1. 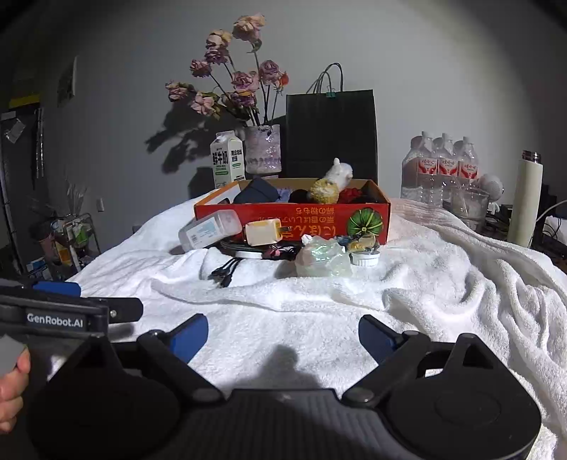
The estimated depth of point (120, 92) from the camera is 38.3 inches.
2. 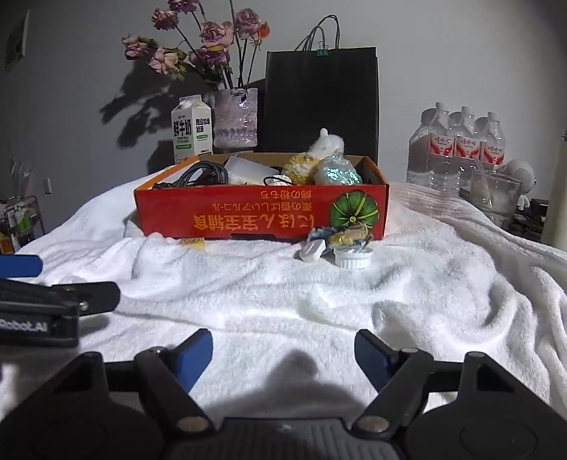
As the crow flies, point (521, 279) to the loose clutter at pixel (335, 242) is 8.1 inches.
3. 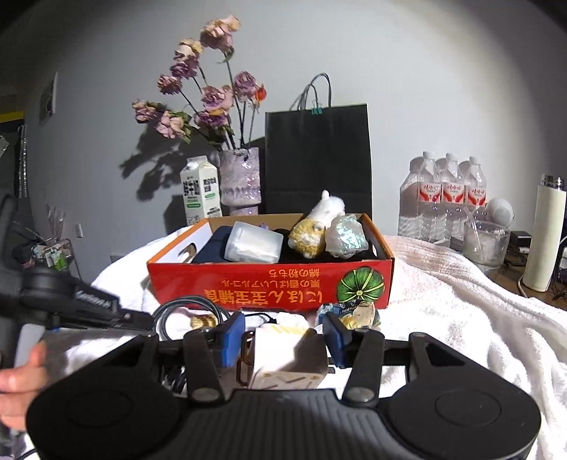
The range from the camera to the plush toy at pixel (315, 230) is 14.9 inches.
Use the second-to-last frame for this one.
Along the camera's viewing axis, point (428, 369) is 3.0 inches out.
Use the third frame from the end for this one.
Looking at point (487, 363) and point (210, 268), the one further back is point (210, 268).
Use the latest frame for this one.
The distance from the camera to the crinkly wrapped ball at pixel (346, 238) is 13.9 inches.
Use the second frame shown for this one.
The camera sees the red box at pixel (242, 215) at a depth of 14.5 inches.
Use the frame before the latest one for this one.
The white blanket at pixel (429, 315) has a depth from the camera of 7.6 inches.
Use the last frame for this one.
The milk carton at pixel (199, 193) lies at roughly 24.6 inches from the camera.
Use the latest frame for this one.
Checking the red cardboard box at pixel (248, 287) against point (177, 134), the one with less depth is the red cardboard box at pixel (248, 287).
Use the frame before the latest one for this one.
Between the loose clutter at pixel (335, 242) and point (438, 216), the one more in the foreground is the loose clutter at pixel (335, 242).
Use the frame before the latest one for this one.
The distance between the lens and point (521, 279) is 9.6 inches.
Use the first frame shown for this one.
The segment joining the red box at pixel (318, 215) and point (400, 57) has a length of 23.4 inches.
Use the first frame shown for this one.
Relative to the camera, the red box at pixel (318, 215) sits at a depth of 15.7 inches.
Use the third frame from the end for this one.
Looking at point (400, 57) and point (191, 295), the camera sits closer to point (191, 295).
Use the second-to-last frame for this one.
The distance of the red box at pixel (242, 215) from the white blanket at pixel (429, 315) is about 9.6 inches.
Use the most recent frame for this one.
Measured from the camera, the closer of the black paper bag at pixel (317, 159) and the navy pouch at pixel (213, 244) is the navy pouch.
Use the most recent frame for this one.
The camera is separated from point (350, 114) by 19.5 inches.
